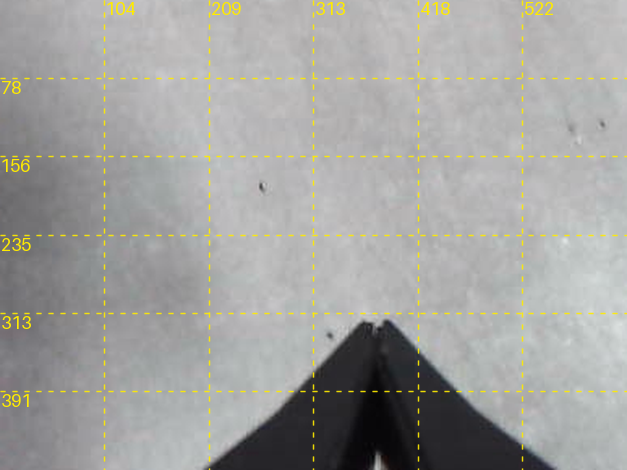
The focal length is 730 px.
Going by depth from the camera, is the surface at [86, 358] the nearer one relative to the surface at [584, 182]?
Yes.
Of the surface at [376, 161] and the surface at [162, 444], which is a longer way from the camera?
The surface at [376, 161].
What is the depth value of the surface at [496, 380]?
339 mm.
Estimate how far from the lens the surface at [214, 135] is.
332 mm.
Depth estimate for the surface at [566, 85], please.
416 mm.
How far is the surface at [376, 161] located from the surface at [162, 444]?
160 mm.
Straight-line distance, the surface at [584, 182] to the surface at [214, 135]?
205 mm.
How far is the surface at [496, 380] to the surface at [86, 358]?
178 mm.
